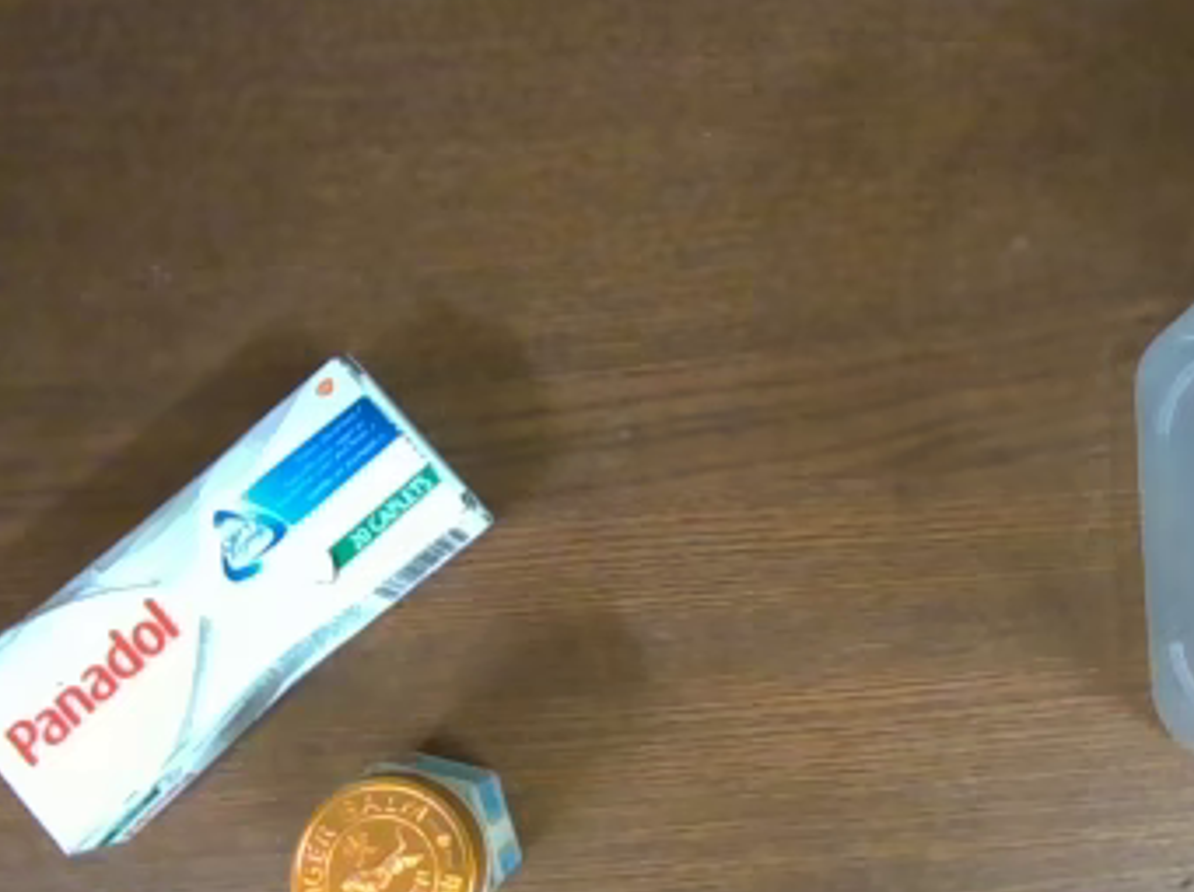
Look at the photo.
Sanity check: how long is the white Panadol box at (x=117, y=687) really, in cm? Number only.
12.2
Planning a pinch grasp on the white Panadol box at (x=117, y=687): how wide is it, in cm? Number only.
4.8
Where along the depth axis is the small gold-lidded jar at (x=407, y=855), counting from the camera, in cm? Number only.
23.4
